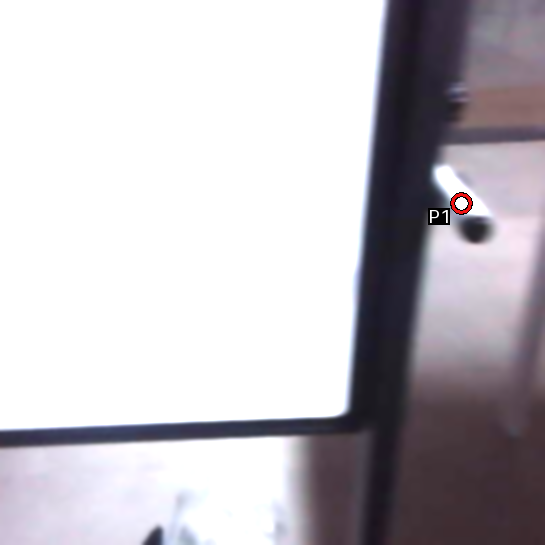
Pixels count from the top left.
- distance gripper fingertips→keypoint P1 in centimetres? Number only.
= 32.2
